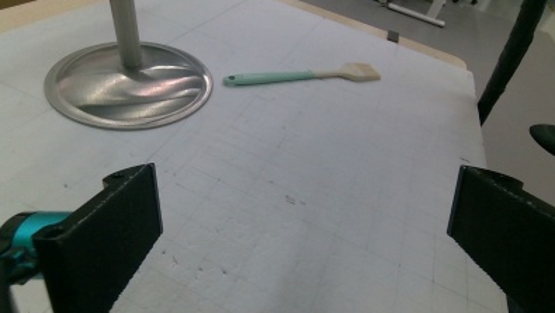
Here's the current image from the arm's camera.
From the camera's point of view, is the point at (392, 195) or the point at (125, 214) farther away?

the point at (392, 195)

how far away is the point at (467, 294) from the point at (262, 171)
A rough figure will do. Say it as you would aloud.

one hundred seventy millimetres

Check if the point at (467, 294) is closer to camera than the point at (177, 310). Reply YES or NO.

NO

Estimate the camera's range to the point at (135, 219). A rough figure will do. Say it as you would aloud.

seventy-eight millimetres

